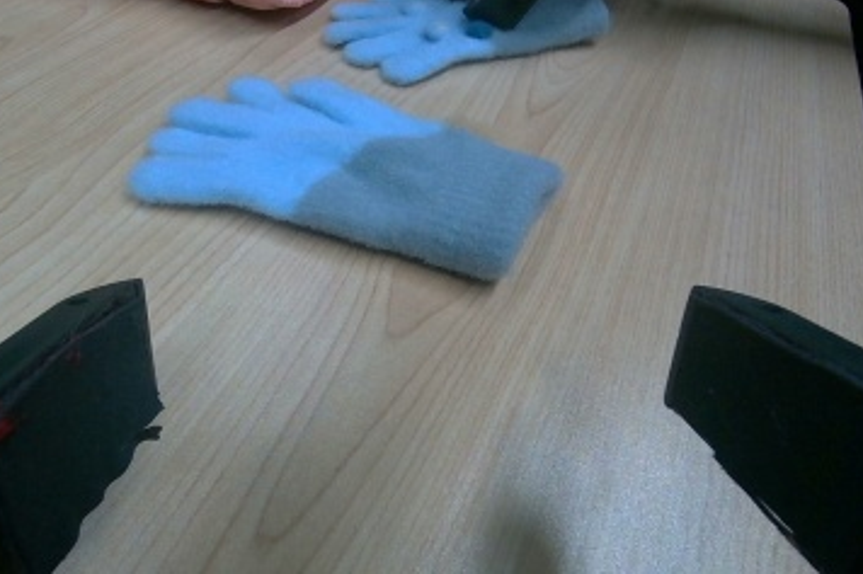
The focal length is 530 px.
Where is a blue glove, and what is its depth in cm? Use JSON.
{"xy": [408, 35], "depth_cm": 24.2}
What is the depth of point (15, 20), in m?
0.248
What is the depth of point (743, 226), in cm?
17.8
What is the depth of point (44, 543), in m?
0.062
